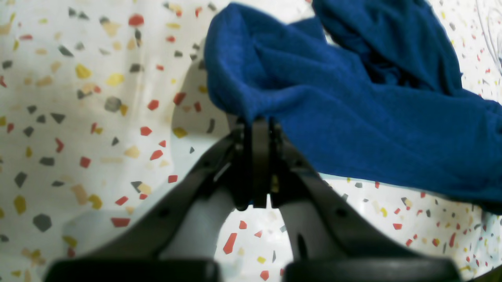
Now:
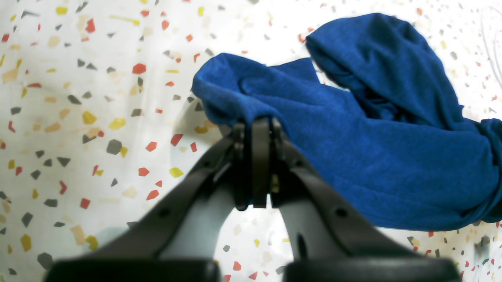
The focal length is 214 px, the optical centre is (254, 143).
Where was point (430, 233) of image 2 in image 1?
[422, 194]
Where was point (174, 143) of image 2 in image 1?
[177, 102]
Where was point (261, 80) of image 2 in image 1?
[271, 35]
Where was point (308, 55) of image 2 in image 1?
[314, 16]
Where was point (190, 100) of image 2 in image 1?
[192, 57]
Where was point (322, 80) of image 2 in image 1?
[328, 41]
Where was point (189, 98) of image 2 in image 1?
[192, 56]
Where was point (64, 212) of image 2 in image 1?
[62, 170]
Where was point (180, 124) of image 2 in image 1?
[183, 83]
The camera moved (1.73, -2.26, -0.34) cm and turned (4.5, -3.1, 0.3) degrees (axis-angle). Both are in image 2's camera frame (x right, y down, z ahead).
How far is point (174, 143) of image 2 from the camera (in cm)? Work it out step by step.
Match in image 1: (177, 102)
Lens distortion: small
With the camera's turn undone = (177, 102) rotated by (-4.5, 3.1, -0.3) degrees = (190, 120)
Shift in y = 120 − 143 = -23 px
Pixels from centre = 120 − 143 = -23 px
Depth = (focal length × move down − pixels from centre × move ahead) / shift = (214 × (-2.26) − (-23) × (-0.34)) / (-23) = (-483.64 − 7.82) / (-23) = -491.46 / (-23) = 21.4 cm
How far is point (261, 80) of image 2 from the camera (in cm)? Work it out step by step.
Match in image 1: (271, 35)
Lens distortion: small
With the camera's turn undone = (271, 35) rotated by (-4.5, 3.1, -0.3) degrees = (281, 55)
Shift in y = 55 − 80 = -25 px
Pixels from centre = 55 − 143 = -88 px
Depth = (focal length × move down − pixels from centre × move ahead) / shift = (214 × (-2.26) − (-88) × (-0.34)) / (-25) = (-483.64 − 29.92) / (-25) = -513.56 / (-25) = 20.5 cm
